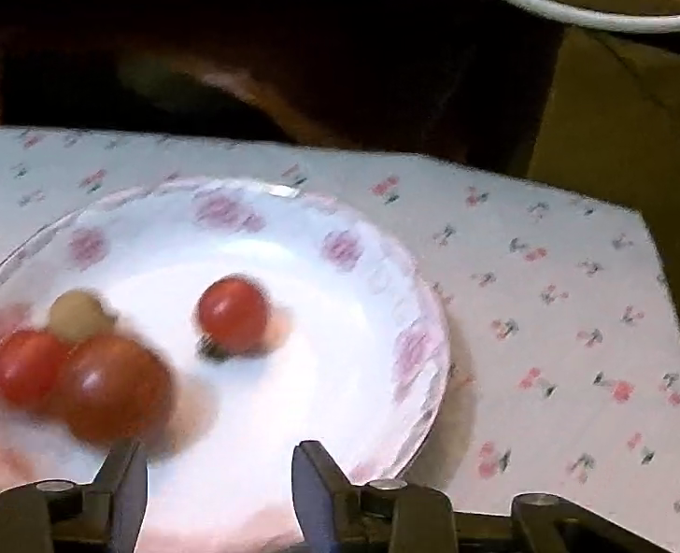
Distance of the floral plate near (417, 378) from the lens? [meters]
0.247 m
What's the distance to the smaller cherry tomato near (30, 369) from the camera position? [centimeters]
22.8 cm
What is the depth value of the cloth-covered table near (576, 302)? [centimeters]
31.8 cm
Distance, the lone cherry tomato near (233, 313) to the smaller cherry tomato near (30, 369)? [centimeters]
8.0 cm
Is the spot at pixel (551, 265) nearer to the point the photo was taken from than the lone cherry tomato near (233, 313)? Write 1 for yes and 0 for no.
0
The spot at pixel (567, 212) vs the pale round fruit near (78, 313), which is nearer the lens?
The pale round fruit near (78, 313)
